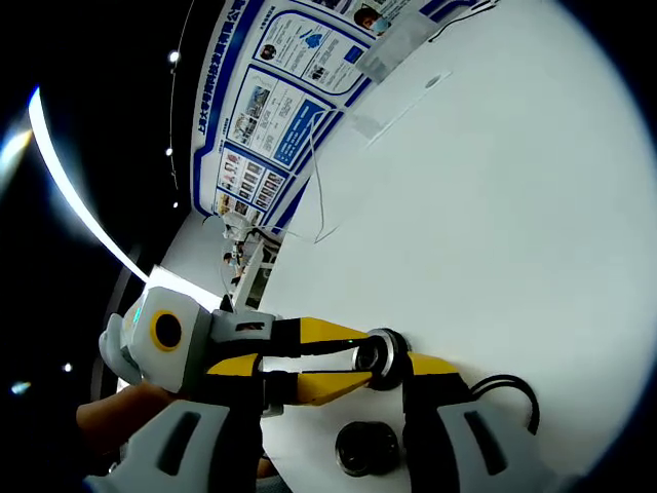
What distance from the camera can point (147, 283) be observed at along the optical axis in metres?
2.94

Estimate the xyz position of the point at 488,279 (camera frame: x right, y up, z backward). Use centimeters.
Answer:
(9.0, -1.5, -10.2)

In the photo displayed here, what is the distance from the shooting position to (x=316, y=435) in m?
0.15

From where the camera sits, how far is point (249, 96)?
1788 millimetres

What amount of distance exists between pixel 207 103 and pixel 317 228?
2716 mm

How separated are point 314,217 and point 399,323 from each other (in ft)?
1.38

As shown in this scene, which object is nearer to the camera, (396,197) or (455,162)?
(455,162)

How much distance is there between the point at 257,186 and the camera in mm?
3064

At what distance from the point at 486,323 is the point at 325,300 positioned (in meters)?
0.21

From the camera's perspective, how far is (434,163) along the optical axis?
0.20 m

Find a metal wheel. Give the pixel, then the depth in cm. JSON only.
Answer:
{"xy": [382, 354], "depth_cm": 12.5}

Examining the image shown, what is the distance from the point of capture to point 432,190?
183mm

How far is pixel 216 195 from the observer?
11.049ft

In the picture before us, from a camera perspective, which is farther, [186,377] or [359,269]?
[359,269]

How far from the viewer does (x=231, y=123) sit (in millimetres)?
2126

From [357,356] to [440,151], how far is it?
0.21 m

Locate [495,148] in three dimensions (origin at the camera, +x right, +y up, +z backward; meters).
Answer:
(0.133, 0.087, -0.124)

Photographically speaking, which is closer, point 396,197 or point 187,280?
point 396,197
